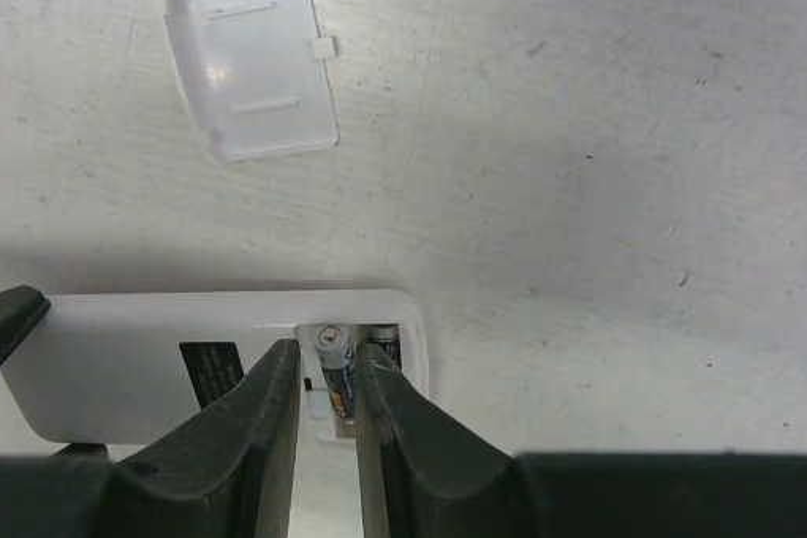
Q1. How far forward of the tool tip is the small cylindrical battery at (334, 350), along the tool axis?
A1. 0.4 inches

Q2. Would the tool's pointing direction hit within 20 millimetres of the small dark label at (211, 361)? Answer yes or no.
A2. no

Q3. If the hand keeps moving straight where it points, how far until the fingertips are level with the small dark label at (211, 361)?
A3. 0.5 inches

